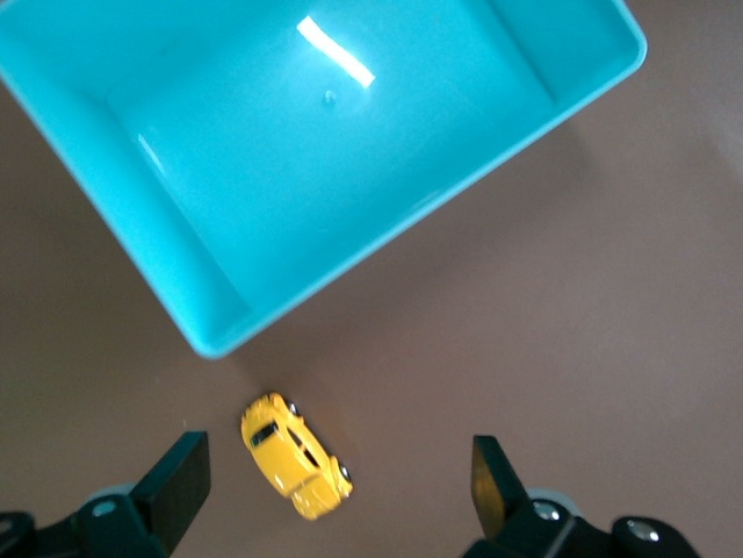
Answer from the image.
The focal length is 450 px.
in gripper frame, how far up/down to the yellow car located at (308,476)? Shift 11.2 cm down.
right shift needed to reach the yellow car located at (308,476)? no
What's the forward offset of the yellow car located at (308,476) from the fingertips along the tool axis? Close to 17.1 cm.
